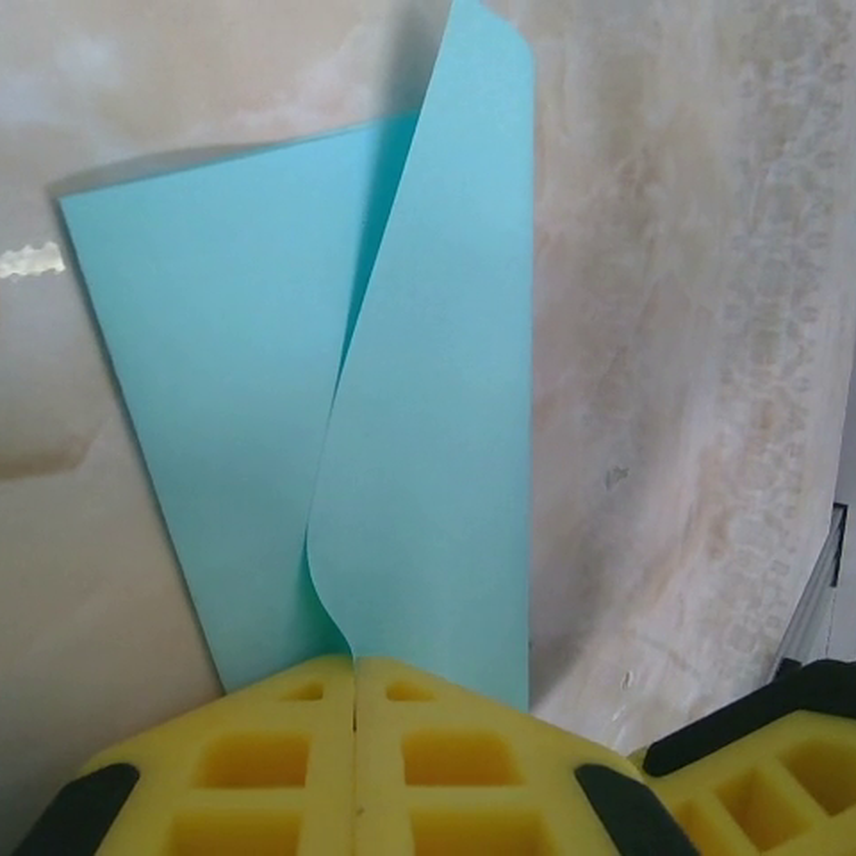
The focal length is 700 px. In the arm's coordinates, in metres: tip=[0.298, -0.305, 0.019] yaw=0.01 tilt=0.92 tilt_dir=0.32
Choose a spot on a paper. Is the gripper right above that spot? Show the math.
Paper: pixel (236, 355)
Going straight down, the gripper lands at: (330, 678)
Error right in the image ~ -0.016 m
Error up in the image ~ 0.046 m
Image right, in the arm's axes = (cos(yaw), sin(yaw)) = (cos(0.01), sin(0.01)) = (1.000, 0.010)
Image up, in the arm's axes = (-sin(yaw), cos(yaw)) = (-0.010, 1.000)
Move = error right * image right + error up * image up = -0.016 * (1.000, 0.010) + 0.046 * (-0.010, 1.000) = (-0.016, 0.046) m
Target = tip + move = (0.298, -0.305) + (-0.016, 0.046) = (0.282, -0.259) m
Length of the move = sqrt((-0.016)**2 + 0.046**2) = 0.049 m
Lined up (within 0.02 m)? 0.049 >= 0.02, so no
